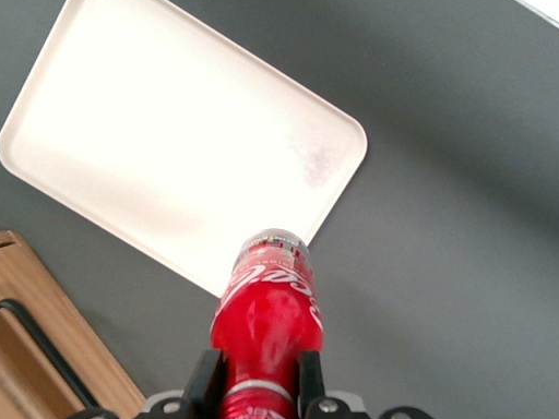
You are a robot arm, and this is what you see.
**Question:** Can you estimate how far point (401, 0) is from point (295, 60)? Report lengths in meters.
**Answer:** 0.137

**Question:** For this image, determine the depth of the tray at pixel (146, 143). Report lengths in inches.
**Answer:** 20.0

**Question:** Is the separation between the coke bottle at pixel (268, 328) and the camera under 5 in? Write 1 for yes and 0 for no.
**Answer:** 0

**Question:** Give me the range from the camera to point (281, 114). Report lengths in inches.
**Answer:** 19.7

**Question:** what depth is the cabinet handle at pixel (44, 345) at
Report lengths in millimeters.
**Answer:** 401

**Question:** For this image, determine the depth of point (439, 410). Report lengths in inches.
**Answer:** 21.2

